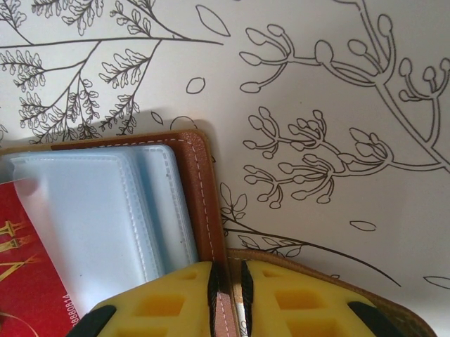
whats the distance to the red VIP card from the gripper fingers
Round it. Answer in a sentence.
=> The distance from the fingertips to the red VIP card is 8 cm.
